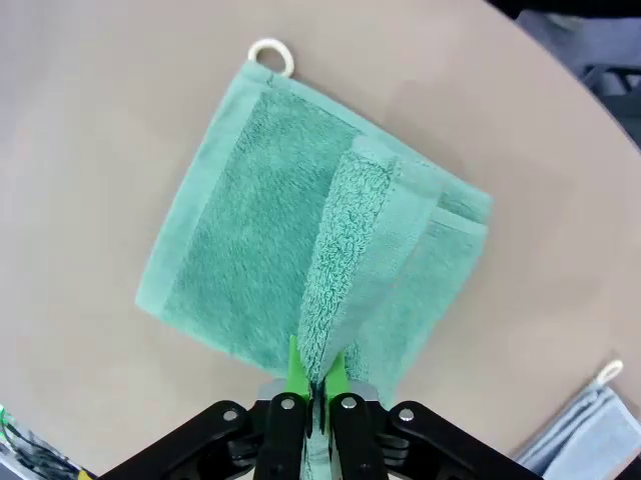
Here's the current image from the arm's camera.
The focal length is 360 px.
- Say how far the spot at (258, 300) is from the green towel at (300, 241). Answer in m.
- around 0.046 m
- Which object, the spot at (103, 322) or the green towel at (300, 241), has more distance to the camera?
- the spot at (103, 322)
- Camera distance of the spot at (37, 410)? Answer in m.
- around 0.302 m
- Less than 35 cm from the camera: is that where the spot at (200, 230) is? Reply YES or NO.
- YES
